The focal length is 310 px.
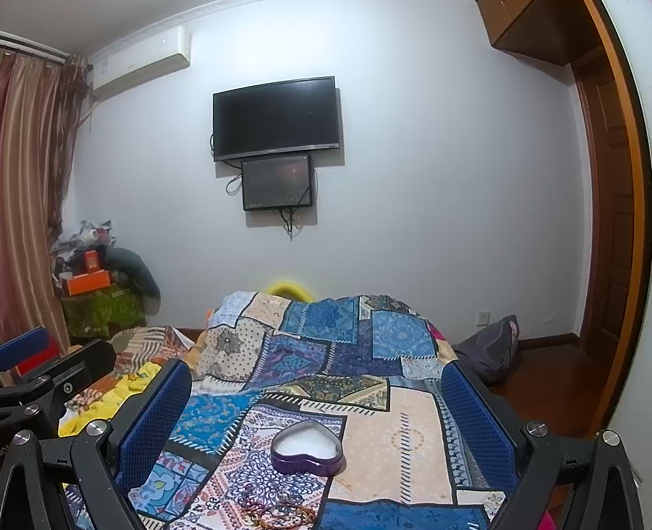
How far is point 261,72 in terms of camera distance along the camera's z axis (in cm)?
158.5

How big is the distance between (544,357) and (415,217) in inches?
51.60

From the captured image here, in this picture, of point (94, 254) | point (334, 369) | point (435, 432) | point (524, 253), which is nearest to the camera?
point (435, 432)

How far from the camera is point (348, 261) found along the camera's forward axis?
1.741m

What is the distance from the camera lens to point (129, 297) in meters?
1.660

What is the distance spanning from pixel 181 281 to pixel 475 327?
1.906 m

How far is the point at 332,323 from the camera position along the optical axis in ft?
3.319

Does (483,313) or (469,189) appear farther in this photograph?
(483,313)

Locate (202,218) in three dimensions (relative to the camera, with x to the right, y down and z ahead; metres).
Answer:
(-0.755, -0.290, 1.762)

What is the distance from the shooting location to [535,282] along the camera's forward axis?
166.9 centimetres

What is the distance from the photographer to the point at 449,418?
46.0 centimetres

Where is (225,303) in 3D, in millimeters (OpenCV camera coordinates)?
(-355, 136, 1042)

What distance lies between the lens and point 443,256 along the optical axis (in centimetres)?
169.2

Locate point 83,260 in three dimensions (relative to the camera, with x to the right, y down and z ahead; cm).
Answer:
(-140.3, -4.6, 137.5)

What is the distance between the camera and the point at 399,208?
1666 mm

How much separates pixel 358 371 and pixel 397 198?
1.130 metres

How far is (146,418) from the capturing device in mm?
74

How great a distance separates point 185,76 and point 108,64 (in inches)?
29.41

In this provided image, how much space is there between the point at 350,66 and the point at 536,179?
4.370 ft

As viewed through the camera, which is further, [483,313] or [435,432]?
[483,313]

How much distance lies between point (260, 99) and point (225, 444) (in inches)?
66.45

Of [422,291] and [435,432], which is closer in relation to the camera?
[435,432]

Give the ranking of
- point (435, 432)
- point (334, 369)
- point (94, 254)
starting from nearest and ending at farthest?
point (435, 432) < point (334, 369) < point (94, 254)
